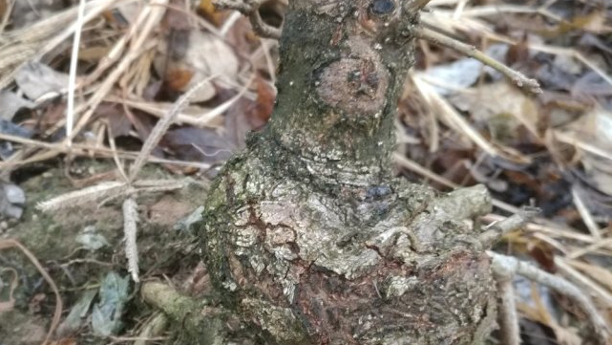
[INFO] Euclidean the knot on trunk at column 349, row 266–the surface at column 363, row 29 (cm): 9.0
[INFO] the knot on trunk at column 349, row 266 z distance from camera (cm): 33.0
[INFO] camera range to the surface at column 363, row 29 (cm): 33.5
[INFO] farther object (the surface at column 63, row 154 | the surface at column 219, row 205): surface at column 63, row 154
